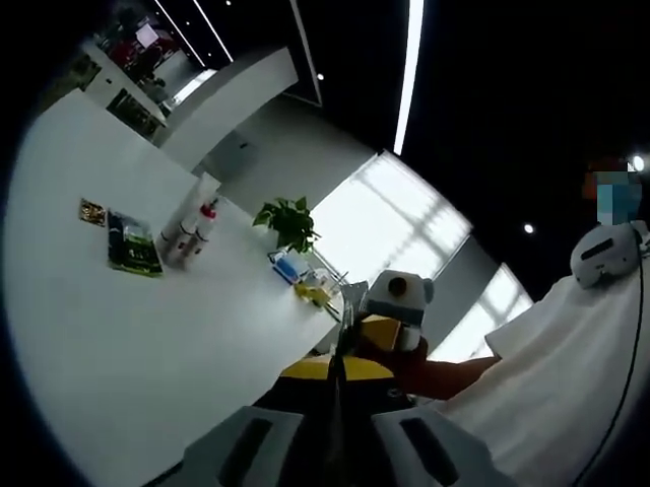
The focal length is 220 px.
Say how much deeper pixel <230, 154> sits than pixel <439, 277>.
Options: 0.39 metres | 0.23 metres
0.39 metres
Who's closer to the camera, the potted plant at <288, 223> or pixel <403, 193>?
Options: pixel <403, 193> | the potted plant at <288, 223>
the potted plant at <288, 223>
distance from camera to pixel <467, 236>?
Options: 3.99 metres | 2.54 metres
2.54 metres
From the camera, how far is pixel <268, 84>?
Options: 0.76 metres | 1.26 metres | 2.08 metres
2.08 metres
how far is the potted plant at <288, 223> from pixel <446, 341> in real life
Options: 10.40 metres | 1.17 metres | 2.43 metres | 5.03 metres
2.43 metres
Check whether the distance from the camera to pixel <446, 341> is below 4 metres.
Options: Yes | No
Yes
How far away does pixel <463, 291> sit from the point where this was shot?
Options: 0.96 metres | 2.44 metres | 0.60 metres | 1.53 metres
2.44 metres
